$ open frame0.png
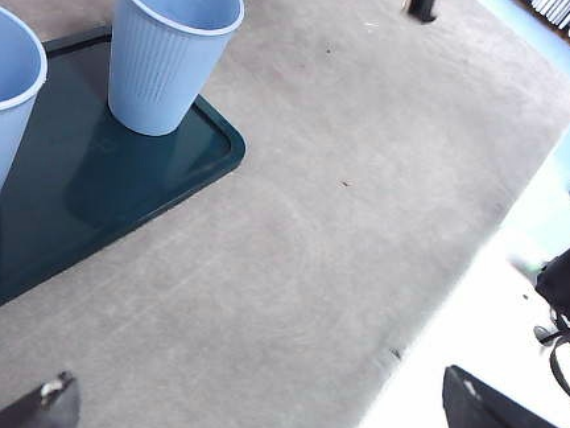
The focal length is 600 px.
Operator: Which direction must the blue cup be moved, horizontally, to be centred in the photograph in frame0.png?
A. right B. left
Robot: A
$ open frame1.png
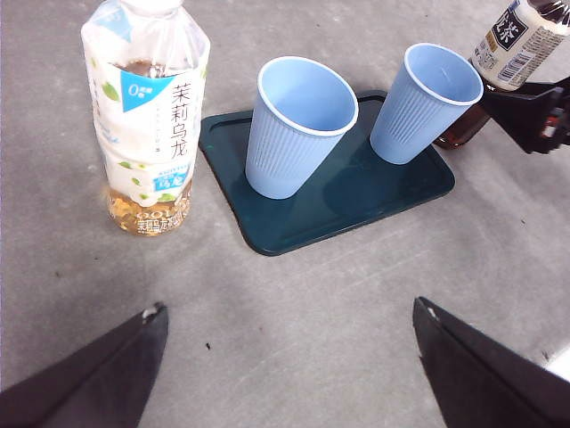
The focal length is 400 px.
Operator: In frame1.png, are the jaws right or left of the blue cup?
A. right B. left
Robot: B
